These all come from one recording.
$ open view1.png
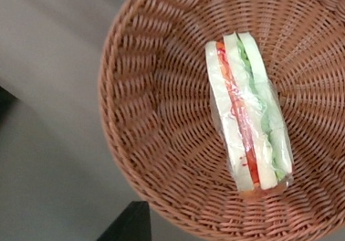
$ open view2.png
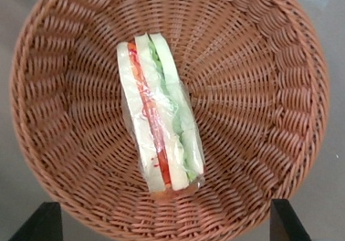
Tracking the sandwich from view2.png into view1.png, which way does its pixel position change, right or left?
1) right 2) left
1) right
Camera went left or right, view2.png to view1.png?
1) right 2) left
2) left
